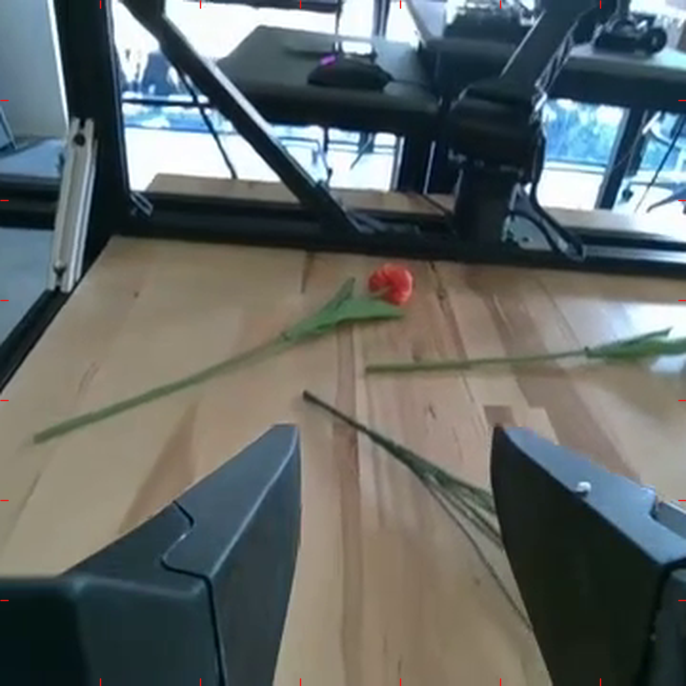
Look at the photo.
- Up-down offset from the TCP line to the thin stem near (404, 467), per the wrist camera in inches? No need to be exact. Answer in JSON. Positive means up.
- {"up_in": -6}
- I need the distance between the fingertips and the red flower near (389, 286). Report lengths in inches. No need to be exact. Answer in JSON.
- {"answer_in": 16}
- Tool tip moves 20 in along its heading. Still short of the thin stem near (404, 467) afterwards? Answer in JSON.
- {"answer": false}
